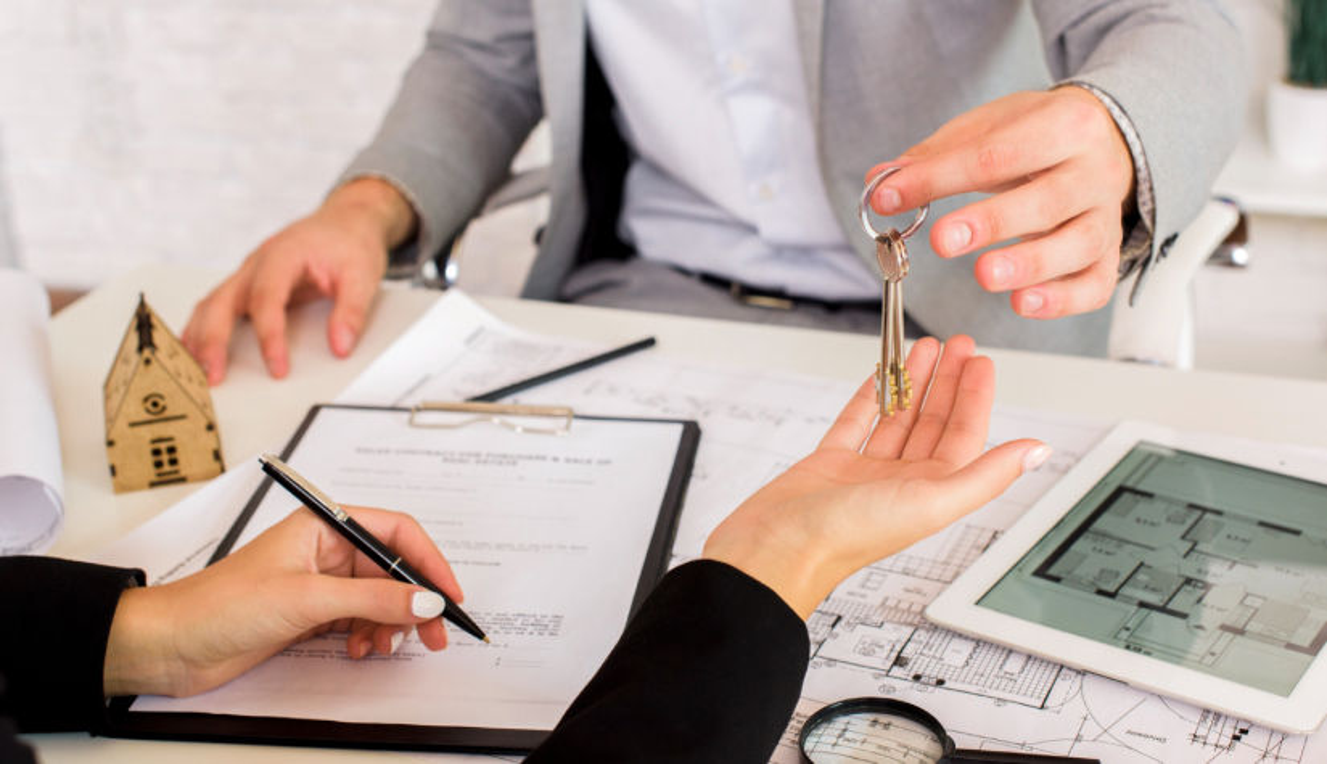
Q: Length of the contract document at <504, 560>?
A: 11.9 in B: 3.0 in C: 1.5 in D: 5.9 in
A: A: 11.9 in
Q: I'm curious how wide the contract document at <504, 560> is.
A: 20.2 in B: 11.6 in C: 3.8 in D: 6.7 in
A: D: 6.7 in
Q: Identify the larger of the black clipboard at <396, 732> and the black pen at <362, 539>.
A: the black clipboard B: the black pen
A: A: the black clipboard
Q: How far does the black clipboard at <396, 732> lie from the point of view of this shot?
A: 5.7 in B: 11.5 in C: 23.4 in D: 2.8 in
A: C: 23.4 in
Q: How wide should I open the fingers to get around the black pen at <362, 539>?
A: 0.4 in.
